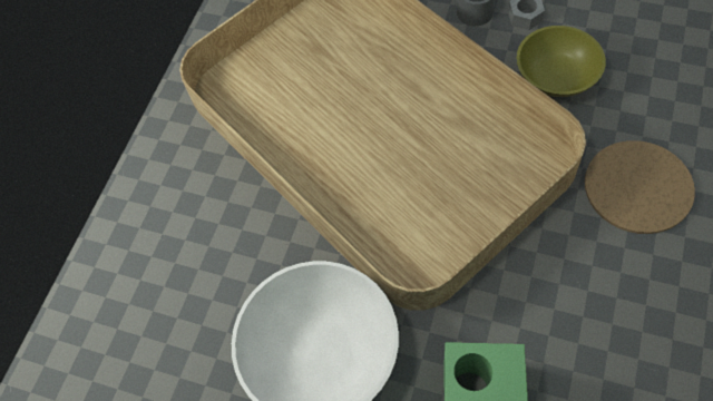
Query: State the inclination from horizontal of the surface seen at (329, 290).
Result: 53 deg
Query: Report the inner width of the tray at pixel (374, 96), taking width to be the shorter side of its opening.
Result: 227 mm
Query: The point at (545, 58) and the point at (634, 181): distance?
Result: 158 mm
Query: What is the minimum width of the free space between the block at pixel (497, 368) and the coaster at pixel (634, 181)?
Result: 156 mm
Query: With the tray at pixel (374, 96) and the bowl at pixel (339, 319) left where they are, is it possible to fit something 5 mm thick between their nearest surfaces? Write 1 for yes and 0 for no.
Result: 1
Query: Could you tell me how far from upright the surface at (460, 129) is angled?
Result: 90 deg
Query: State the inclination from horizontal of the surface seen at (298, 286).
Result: 59 deg
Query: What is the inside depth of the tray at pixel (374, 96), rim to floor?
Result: 42 mm
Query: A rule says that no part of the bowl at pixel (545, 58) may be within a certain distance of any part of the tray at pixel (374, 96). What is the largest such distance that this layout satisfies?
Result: 11 mm
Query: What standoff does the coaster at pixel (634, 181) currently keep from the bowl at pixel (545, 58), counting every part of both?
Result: 57 mm
